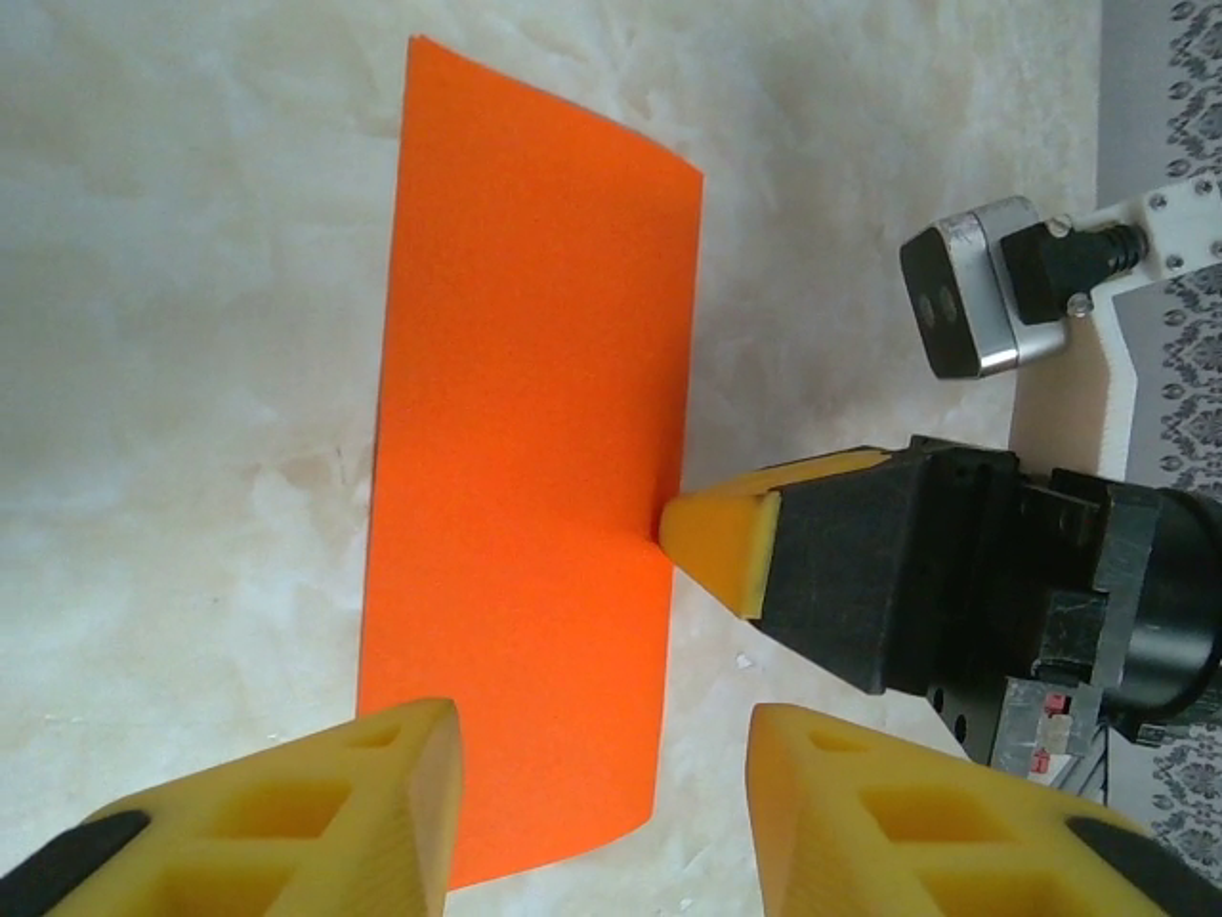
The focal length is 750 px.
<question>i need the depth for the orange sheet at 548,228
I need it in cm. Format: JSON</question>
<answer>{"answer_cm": 19.5}</answer>
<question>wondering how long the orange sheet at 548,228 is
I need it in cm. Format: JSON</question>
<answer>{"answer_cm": 20.1}</answer>
